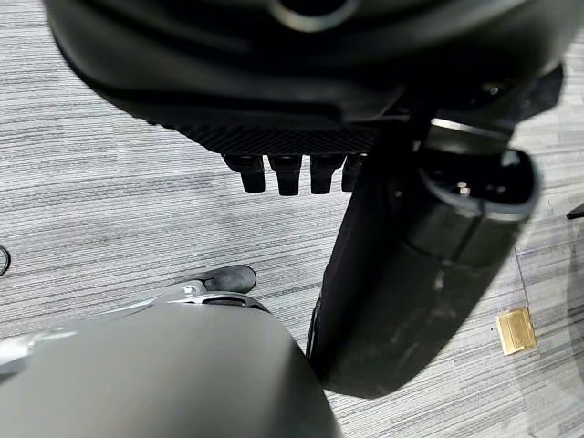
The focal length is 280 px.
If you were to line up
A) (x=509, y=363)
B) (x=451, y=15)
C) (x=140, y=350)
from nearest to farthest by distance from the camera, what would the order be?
(x=451, y=15)
(x=140, y=350)
(x=509, y=363)

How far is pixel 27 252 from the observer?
1.677ft

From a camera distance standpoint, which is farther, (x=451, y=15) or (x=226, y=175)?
(x=226, y=175)

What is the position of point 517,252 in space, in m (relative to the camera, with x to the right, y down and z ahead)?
(0.586, 0.059, 0.774)

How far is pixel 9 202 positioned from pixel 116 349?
1.969 ft

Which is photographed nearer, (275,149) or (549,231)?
(275,149)

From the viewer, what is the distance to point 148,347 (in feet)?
0.361

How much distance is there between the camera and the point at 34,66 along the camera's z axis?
549 mm

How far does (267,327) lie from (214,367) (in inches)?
1.32

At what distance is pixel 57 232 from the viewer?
0.526 metres

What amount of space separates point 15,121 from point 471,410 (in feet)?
3.885

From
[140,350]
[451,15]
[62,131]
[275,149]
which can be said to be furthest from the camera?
[62,131]

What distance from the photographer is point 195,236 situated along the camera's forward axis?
0.576m

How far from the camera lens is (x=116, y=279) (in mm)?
536

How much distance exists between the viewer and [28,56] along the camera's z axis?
1.796ft

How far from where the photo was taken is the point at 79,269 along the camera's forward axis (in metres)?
0.526

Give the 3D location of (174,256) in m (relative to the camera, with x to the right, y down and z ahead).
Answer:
(-0.269, 0.052, 0.562)

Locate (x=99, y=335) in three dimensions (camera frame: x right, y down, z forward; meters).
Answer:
(-0.091, 0.045, 0.121)

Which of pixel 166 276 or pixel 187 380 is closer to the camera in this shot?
pixel 187 380

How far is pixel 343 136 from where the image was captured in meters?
0.068

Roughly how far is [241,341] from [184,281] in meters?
0.504

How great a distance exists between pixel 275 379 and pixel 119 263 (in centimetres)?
57.5

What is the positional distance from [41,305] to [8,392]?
2.038ft
